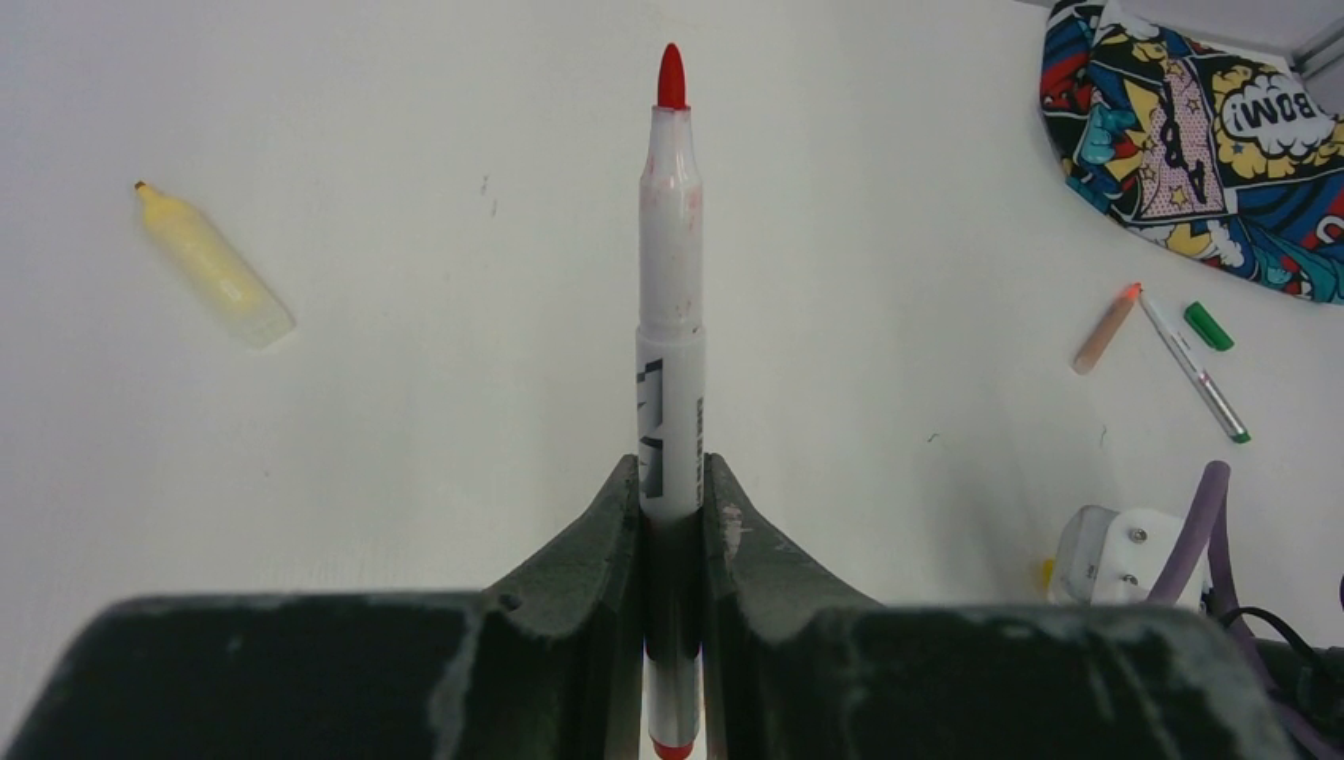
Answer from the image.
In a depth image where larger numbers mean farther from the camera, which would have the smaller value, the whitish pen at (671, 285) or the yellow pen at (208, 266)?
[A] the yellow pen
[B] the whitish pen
[B] the whitish pen
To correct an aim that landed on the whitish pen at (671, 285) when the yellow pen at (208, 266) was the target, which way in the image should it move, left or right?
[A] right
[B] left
[B] left
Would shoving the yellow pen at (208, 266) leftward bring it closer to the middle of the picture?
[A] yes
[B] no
[B] no
